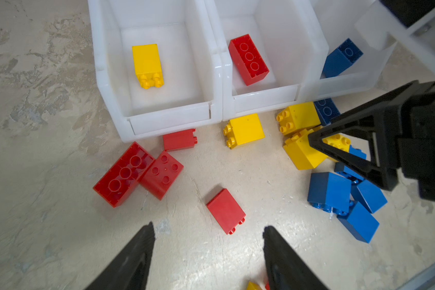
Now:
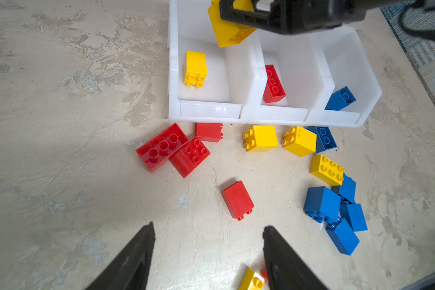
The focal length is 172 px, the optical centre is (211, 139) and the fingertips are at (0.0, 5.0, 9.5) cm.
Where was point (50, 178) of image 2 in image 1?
[12, 238]
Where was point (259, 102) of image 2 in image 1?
[230, 93]
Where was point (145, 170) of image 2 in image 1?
[110, 205]
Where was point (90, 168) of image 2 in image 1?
[53, 215]
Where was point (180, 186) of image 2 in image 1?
[158, 210]
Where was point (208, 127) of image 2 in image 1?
[177, 136]
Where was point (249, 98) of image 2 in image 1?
[215, 93]
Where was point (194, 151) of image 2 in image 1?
[163, 170]
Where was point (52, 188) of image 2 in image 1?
[17, 249]
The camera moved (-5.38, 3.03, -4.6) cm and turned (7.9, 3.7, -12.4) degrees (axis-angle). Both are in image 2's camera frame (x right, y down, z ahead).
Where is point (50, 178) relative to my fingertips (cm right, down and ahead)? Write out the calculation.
Match in image 1: (12, 238)
Lens distortion: small
With the camera's turn undone = (12, 238) rotated by (-7.9, -3.7, 12.4) degrees = (-58, 227)
Disparity in x = -58 − 50 = -108 px
Pixels from centre = -58 − 211 = -269 px
Depth = (focal length × move right − pixels from centre × move ahead) / disparity = (172 × (-5.38) − (-269) × (-4.6)) / (-108) = (-925.36 − 1237.4) / (-108) = -2162.76 / (-108) = 20.0 cm
Right of the camera ≈ -18.7 cm
Down from the camera ≈ 4.3 cm
Offset = (right, down, depth) − fingertips = (-18.7, 4.3, 20.0) − (0.0, 5.0, 9.5) = (-18.7, -0.7, 10.5) cm
Between the fingers? no
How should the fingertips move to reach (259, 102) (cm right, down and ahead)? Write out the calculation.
Match in image 1: (230, 93)
Lens distortion: small
With the camera's turn undone = (230, 93) rotated by (-7.9, -3.7, 12.4) degrees = (225, 121)
Disparity in x = 225 − 259 = -34 px
Pixels from centre = 225 − 211 = 14 px
Depth = (focal length × move right − pixels from centre × move ahead) / disparity = (172 × (-5.38) − 14 × (-4.6)) / (-34) = (-925.36 − (-64.4)) / (-34) = -860.96 / (-34) = 25.3 cm
Right of the camera ≈ 7.1 cm
Down from the camera ≈ -5.0 cm
Offset = (right, down, depth) − fingertips = (7.1, -5.0, 25.3) − (0.0, 5.0, 9.5) = (7.1, -10.0, 15.8) cm
Between the fingers? no
